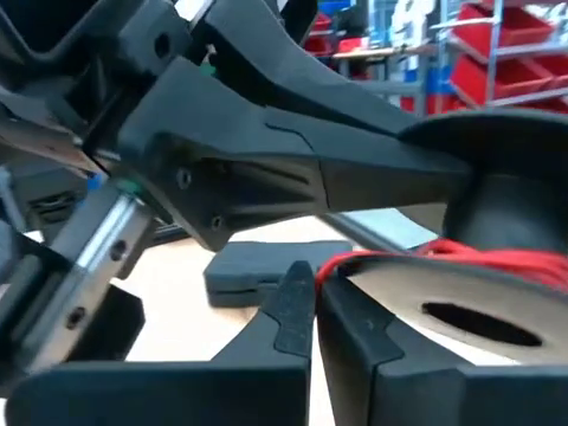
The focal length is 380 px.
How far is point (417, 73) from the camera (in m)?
3.255
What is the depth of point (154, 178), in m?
0.089
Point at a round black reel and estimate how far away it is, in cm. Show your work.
Location: (556, 197)
Edges: (521, 248), (537, 111)
Size in the image = sqrt((537 - 521)**2 + (248 - 111)**2) = 138 px
Actual size ~ 2.7 cm
Distance = focal length * actual size / size in the image = 380 * 2.7 / 138 = 7.4 cm
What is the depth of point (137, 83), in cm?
10.1
